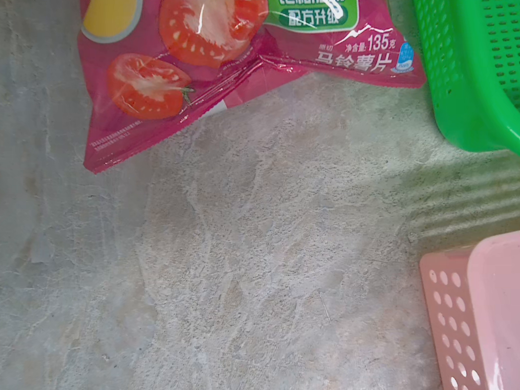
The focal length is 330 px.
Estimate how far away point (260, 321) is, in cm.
24.1
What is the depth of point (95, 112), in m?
0.175
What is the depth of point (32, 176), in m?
0.222
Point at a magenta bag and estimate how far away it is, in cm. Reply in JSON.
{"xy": [217, 10], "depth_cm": 15.7}
